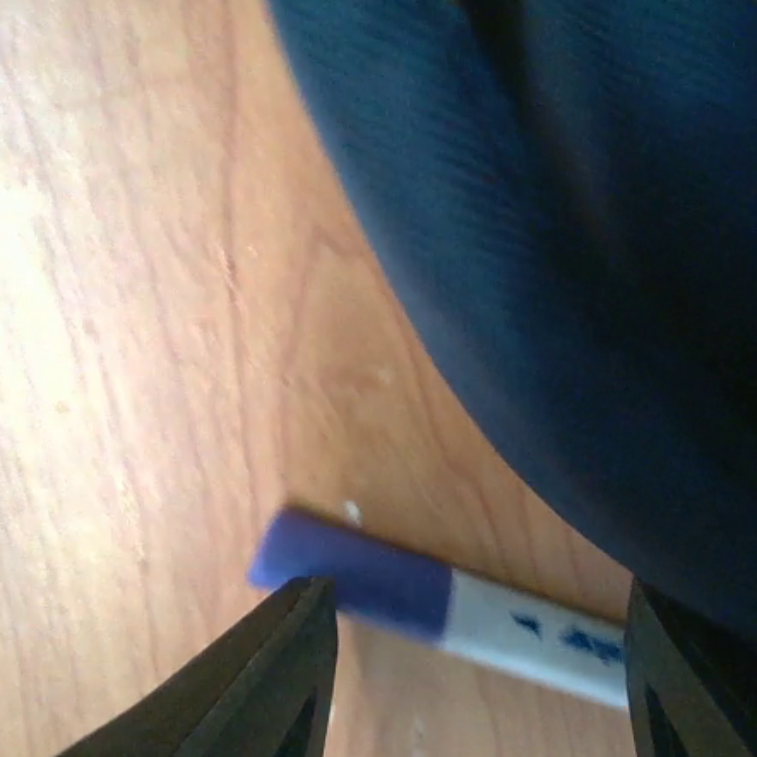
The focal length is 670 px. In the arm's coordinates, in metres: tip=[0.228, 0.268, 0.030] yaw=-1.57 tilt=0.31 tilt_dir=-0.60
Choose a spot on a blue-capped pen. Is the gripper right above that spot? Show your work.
Blue-capped pen: pixel (516, 634)
Going straight down, the gripper lands at: (465, 565)
Error right in the picture ≈ 0.008 m
Error up in the picture ≈ -0.011 m
Picture right, in the arm's axes = (cos(yaw), sin(yaw)) = (cos(-1.57), sin(-1.57)) = (0.001, -1.000)
Picture up, in the arm's axes = (-sin(yaw), cos(yaw)) = (1.000, 0.001)
Move = error right * picture right + error up * picture up = 0.008 * (0.001, -1.000) + (-0.011) * (1.000, 0.001) = (-0.011, -0.008) m
Goal = tip + move = (0.228, 0.268) + (-0.011, -0.008) = (0.217, 0.260) m
Length of the move = sqrt((-0.011)^2 + (-0.008)^2) = 0.014 m
Lined up (within 0.02 m)? 0.014 < 0.02, so yes
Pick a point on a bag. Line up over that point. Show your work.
Bag: pixel (694, 274)
Going straight down, the gripper lands at: (465, 565)
Error right in the picture ≈ 0.032 m
Error up in the picture ≈ 0.048 m
Picture right, in the arm's axes = (cos(yaw), sin(yaw)) = (cos(-1.57), sin(-1.57)) = (0.001, -1.000)
Picture up, in the arm's axes = (-sin(yaw), cos(yaw)) = (1.000, 0.001)
Move = error right * picture right + error up * picture up = 0.032 * (0.001, -1.000) + 0.048 * (1.000, 0.001) = (0.048, -0.032) m
Goal = tip + move = (0.228, 0.268) + (0.048, -0.032) = (0.276, 0.236) m
Length of the move = sqrt(0.048^2 + (-0.032)^2) = 0.058 m
Lined up to begin with (within 0.02 m)? 0.058 >= 0.02, so no
